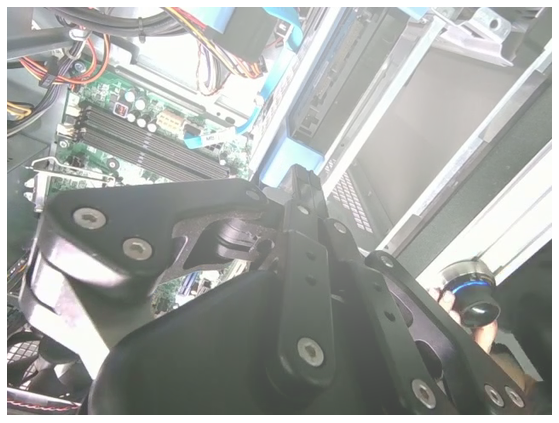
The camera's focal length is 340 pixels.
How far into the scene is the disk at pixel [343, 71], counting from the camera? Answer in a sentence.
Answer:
The distance from the camera to the disk at pixel [343, 71] comes out to 0.146 metres.
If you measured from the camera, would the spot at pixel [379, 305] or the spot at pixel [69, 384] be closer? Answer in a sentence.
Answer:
In the depth comparison of the spot at pixel [379, 305] and the spot at pixel [69, 384], the closer one is the spot at pixel [379, 305].
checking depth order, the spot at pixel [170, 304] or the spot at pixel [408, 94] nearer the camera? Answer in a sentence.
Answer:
Comparing how far the spot at pixel [170, 304] and the spot at pixel [408, 94] are from the camera, the nearer is the spot at pixel [408, 94].
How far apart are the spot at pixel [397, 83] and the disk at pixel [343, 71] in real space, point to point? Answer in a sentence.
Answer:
distance from the spot at pixel [397, 83] to the disk at pixel [343, 71] is roughly 0.025 metres
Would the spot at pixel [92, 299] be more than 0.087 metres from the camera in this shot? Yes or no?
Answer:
no
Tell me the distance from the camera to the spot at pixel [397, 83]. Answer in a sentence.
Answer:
The spot at pixel [397, 83] sits 0.148 metres from the camera.
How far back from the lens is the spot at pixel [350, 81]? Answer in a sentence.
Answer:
From where the picture was taken, the spot at pixel [350, 81] is about 0.148 metres away.
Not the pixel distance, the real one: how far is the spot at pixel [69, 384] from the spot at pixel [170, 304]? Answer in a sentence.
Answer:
A straight line from the spot at pixel [69, 384] to the spot at pixel [170, 304] would be 0.138 metres long.
